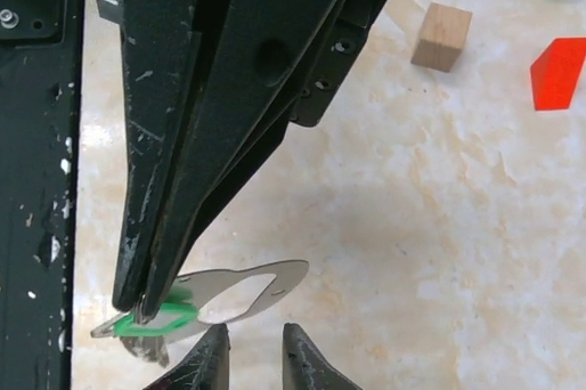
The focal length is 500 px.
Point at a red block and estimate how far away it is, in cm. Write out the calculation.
Position in the image: (555, 68)
Endpoints: (533, 64), (578, 78)
Apparent size = √((578 − 533)² + (78 − 64)²) = 47 px
Real size ≈ 3.2 cm
Depth = focal length × real size ÷ apparent size = 500 × 3.2 ÷ 47 = 34.0 cm
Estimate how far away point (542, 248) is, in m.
0.341
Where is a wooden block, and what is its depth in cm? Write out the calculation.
Position in the image: (441, 40)
Endpoints: (419, 31), (464, 45)
Apparent size = √((464 − 419)² + (45 − 31)²) = 47 px
Real size ≈ 3.2 cm
Depth = focal length × real size ÷ apparent size = 500 × 3.2 ÷ 47 = 34.0 cm
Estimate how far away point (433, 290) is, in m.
0.338
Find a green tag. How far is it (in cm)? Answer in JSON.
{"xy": [177, 314], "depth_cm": 17.4}
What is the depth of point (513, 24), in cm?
36.8
